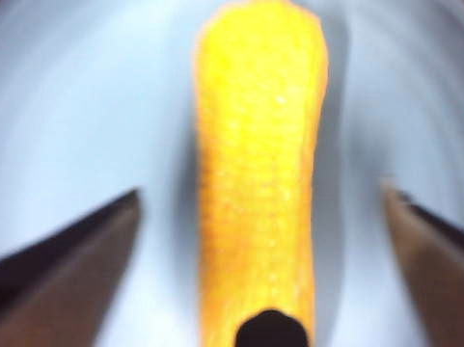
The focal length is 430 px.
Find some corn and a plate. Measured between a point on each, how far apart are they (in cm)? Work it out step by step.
Corn: pixel (259, 203), depth ≈ 11.6 cm
Plate: pixel (65, 106), depth ≈ 16.0 cm
Offset across the image ≈ 7.6 cm
Depth offset = 16.0 − 11.6 = 4.4 cm
Straight-line distance = √(offset across the image² + depth offset²) = √(7.6² + 4.4²) = 8.8 cm
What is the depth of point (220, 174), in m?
0.119
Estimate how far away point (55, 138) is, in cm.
16.0
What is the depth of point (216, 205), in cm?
11.8
